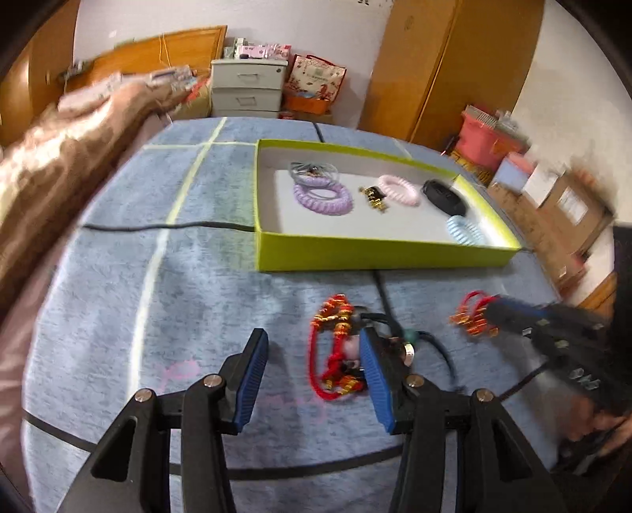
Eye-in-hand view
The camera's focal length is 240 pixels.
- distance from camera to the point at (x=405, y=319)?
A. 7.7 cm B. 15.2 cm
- B. 15.2 cm
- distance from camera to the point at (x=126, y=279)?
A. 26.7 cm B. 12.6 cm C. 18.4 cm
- B. 12.6 cm
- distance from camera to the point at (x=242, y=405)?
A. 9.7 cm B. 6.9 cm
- B. 6.9 cm
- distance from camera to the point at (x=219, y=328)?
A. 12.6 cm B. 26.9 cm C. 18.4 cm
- A. 12.6 cm
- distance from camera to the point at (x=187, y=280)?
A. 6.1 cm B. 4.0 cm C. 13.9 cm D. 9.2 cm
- C. 13.9 cm
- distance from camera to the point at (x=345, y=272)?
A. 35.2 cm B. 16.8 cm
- B. 16.8 cm
